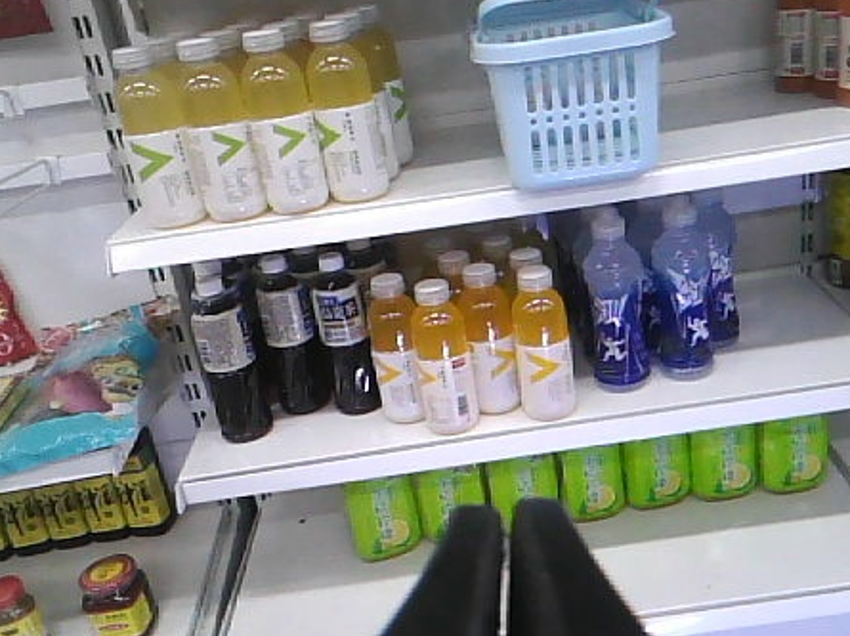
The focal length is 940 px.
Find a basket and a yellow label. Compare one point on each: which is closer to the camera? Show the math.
Basket: at (568, 54), depth ~ 89.4 cm
Yellow label: at (121, 623), depth ~ 121.9 cm
Comparison: 89.4 < 121.9
Closer: basket
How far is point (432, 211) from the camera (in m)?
1.002
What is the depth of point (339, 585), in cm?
131.0
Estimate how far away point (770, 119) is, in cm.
112.2
